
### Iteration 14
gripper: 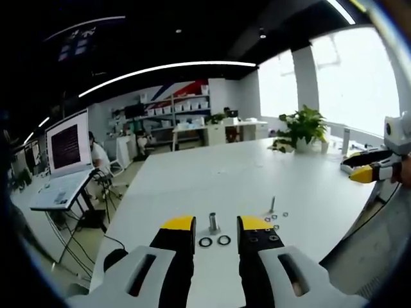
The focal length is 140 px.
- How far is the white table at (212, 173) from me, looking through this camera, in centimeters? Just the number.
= 68.9
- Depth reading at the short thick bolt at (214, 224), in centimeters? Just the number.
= 31.8
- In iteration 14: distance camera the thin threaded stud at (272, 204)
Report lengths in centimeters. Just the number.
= 36.6

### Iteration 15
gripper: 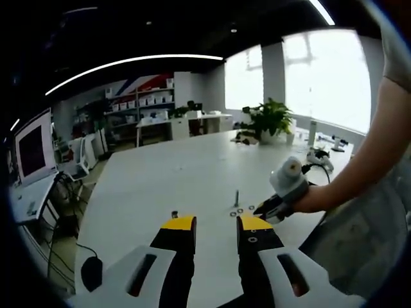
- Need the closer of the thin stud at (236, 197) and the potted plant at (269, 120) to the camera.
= thin stud
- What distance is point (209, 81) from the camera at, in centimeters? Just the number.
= 481.0
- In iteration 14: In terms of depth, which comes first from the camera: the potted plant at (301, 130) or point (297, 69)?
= potted plant at (301, 130)
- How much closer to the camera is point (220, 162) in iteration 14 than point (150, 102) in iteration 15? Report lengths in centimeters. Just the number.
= 354.4
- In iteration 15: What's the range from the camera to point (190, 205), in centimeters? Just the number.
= 40.7
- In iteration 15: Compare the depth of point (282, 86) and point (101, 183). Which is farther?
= point (282, 86)
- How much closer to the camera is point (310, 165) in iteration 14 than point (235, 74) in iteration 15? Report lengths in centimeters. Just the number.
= 279.4
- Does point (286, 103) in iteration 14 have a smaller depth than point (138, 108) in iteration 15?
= Yes
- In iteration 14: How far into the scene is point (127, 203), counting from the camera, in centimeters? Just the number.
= 46.1
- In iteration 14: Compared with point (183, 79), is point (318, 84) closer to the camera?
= Yes
